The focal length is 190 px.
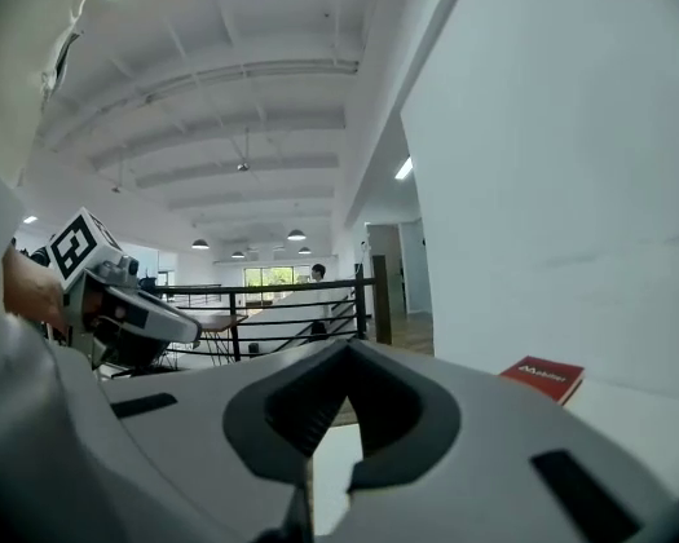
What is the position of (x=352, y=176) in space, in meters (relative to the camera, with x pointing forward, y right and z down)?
(2.371, 0.166, -1.247)

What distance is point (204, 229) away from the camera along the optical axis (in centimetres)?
450.5

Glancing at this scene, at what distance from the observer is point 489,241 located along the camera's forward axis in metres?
0.535

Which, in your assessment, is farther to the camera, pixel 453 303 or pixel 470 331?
pixel 453 303

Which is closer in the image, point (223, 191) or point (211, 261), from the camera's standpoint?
point (223, 191)

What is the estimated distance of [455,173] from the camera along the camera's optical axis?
2.101 feet

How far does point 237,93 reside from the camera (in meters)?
1.784

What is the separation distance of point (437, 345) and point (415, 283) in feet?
11.282

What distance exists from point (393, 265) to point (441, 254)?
11.514ft

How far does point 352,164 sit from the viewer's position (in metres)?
2.299

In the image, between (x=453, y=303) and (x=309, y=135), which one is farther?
(x=309, y=135)

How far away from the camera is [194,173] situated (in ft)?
10.121

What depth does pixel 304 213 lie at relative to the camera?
15.738 feet

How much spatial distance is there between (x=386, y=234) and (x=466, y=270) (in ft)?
12.202

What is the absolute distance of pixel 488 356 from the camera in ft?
1.846

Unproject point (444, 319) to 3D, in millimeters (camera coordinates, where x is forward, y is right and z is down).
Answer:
(835, 481, 233)

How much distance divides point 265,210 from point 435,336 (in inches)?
186.87
